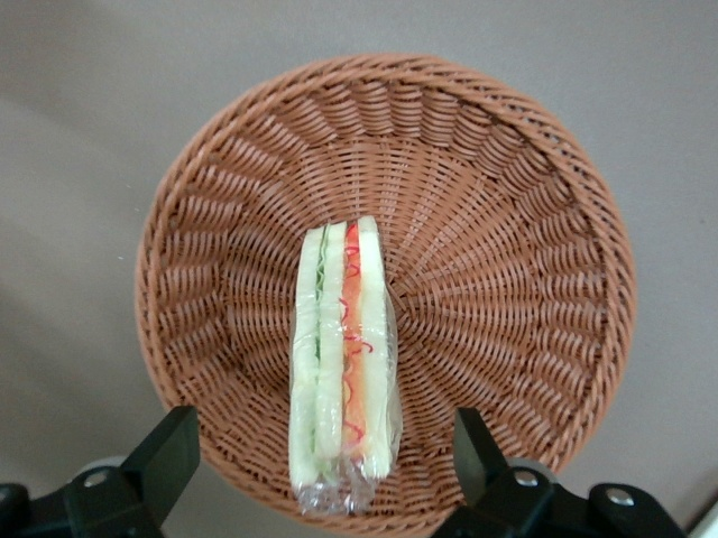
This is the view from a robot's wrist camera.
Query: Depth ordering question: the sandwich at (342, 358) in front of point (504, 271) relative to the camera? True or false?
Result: true
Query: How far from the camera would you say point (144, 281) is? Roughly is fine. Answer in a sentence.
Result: Along the camera's viewing axis, point (144, 281) is 27 cm out.
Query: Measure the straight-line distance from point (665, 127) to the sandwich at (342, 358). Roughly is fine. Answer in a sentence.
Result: A straight line from point (665, 127) to the sandwich at (342, 358) would be 25 cm long.
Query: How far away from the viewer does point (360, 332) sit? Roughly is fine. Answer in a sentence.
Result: The distance between the lens and point (360, 332) is 22 cm.
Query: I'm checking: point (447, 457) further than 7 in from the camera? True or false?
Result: true
